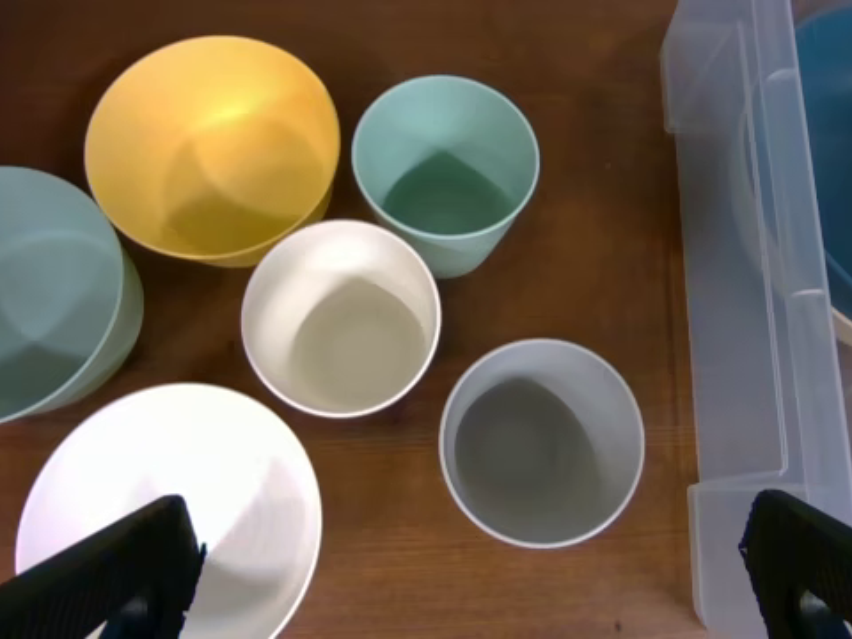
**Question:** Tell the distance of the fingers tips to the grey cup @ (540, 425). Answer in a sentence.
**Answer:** The Euclidean distance from the gripper fingertips to the grey cup @ (540, 425) is 20.1 cm.

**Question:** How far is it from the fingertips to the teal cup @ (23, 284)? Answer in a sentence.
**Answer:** The gap between the jaw tips and the teal cup @ (23, 284) is about 31.3 cm.

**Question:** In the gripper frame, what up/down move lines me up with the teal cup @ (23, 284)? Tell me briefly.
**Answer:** It's 4.1 cm down.

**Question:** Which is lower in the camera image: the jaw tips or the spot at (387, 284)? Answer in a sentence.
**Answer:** In the camera image, the jaw tips appear lower than the spot at (387, 284).

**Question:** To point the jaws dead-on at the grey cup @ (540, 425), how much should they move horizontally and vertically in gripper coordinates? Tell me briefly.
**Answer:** Move 3.2 cm right and 10.4 cm down.

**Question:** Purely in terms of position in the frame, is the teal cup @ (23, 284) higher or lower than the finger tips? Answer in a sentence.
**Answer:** In the frame, the teal cup @ (23, 284) appears higher than the finger tips.

